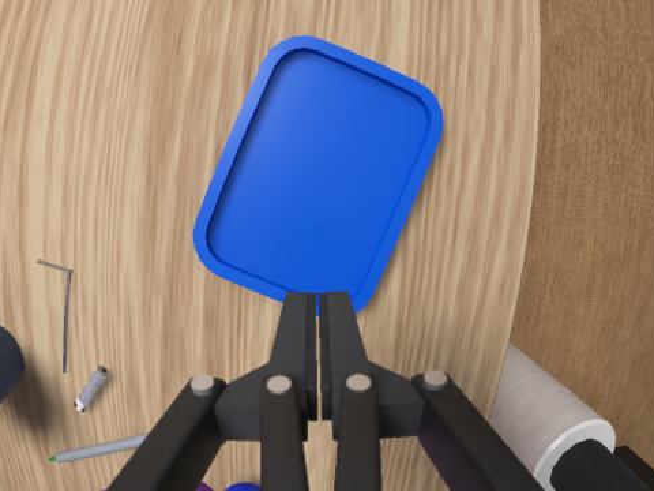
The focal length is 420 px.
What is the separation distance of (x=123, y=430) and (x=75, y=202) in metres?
0.171

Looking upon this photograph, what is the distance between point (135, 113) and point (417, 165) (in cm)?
18.0

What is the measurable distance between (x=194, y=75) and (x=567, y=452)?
0.391 metres

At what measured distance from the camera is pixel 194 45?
233 mm

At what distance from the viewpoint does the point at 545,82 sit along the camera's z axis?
3.720ft

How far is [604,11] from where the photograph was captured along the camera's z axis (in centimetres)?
110.3

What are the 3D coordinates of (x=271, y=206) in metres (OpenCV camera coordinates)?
(-0.033, -0.023, 0.247)

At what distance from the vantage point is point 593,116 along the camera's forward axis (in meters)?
1.157

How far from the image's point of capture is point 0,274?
245 mm

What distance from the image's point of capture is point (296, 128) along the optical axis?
0.241 meters

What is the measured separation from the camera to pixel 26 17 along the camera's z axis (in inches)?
8.61

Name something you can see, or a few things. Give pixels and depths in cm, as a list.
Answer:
- battery (91, 388): 25.1 cm
- tray (318, 173): 24.6 cm
- hex key (67, 304): 24.9 cm
- pen (100, 449): 26.0 cm

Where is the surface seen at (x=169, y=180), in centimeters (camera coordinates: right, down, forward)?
(-9.8, -4.0, 24.4)

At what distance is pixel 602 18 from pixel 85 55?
1609mm

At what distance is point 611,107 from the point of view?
45.48 inches
